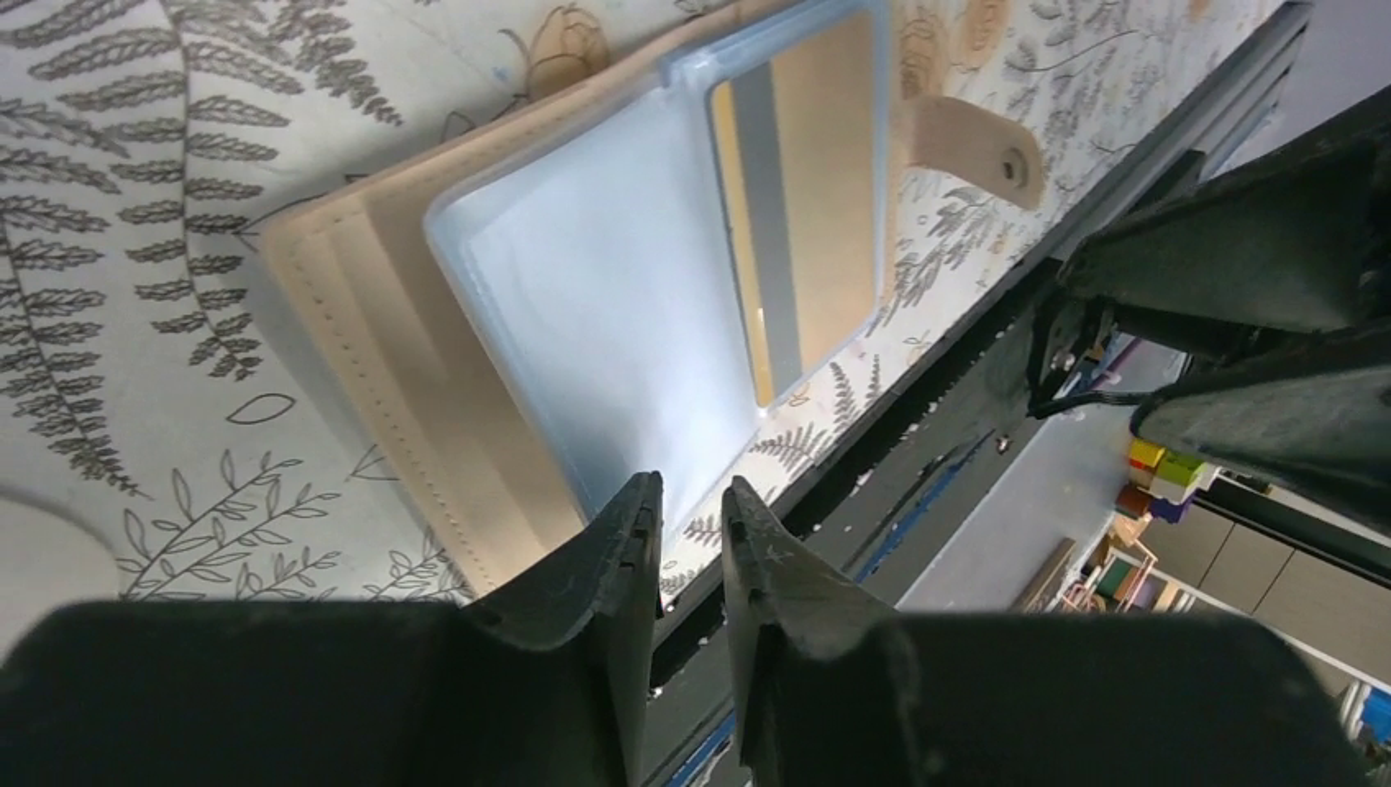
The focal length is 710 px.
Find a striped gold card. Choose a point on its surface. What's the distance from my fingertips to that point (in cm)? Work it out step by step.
Where the fingertips would meet: at (688, 490), depth ≈ 14.9 cm
Striped gold card: at (794, 107), depth ≈ 15.4 cm
Forward = object depth − fingertip depth = 15.4 − 14.9 = 0.5 cm
Right of the fingertips ≈ 2.3 cm
Down from the fingertips ≈ -8.3 cm
Total distance = √(forward² + right² + down²) = √(0.5² + 2.3² + (-8.3)²) = 8.6 cm
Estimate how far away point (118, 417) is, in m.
0.10
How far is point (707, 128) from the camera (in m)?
0.14
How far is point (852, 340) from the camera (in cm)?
21.2
